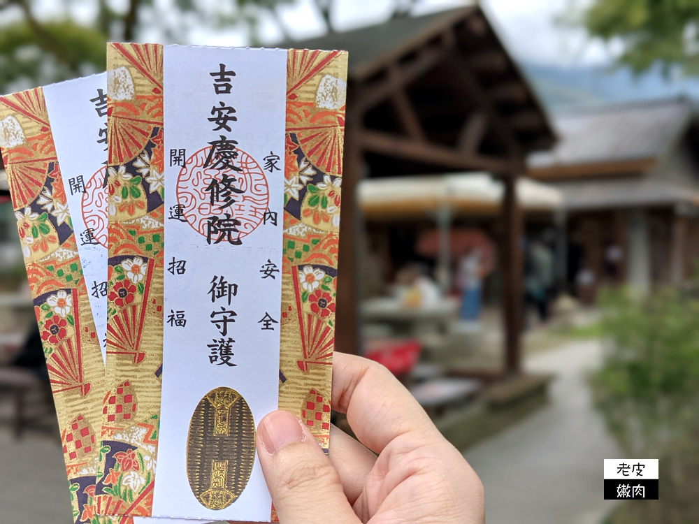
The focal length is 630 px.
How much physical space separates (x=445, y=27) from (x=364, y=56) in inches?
42.1

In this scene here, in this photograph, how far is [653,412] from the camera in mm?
3635

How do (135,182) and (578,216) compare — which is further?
(578,216)

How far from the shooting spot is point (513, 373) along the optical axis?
229 inches

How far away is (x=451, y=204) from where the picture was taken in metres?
7.34

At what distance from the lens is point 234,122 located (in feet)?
2.45

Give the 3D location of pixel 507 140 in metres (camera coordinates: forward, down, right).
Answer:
(5.66, -1.10, 1.43)

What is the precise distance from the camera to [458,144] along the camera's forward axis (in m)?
5.19

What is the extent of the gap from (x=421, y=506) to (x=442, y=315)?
6.38 m

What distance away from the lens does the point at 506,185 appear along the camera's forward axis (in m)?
5.88

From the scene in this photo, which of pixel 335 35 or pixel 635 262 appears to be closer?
pixel 335 35

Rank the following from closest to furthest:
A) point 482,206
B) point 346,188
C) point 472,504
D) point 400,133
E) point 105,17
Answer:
point 472,504
point 346,188
point 400,133
point 105,17
point 482,206

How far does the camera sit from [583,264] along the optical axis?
11281mm

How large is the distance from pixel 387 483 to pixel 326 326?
0.29m

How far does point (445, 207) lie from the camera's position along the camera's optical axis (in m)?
7.54

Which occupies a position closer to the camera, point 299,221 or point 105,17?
point 299,221

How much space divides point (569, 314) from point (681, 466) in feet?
22.5

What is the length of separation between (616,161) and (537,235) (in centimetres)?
238

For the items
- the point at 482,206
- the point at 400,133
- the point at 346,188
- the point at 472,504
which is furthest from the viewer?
the point at 482,206

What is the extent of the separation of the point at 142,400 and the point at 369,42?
3.59m

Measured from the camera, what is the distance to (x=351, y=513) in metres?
0.82

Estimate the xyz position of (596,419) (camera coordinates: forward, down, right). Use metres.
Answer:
(4.92, 1.24, 1.94)

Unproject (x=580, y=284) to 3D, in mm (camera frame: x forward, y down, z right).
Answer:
(11211, 394, 4139)
